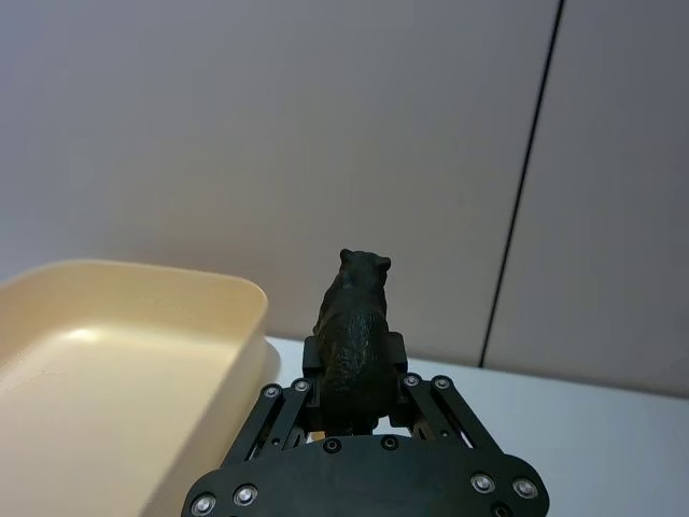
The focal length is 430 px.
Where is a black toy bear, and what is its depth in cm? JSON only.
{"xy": [354, 317], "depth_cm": 15.5}
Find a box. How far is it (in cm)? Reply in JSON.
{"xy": [163, 312], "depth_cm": 43.4}
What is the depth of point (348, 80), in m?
0.33
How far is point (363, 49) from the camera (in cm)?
31.9
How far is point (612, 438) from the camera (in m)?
0.36
